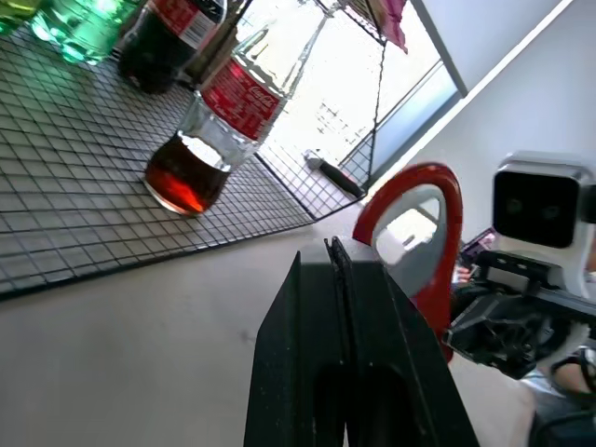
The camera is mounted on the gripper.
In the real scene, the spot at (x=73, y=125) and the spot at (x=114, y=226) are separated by 3.7 inches, point to point.
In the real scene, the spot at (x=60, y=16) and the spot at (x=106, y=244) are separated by 8.4 inches, point to point.
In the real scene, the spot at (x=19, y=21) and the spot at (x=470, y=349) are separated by 14.1 inches, point to point.
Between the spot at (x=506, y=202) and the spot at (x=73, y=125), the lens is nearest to the spot at (x=506, y=202).
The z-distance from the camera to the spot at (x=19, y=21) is 10.2 inches.
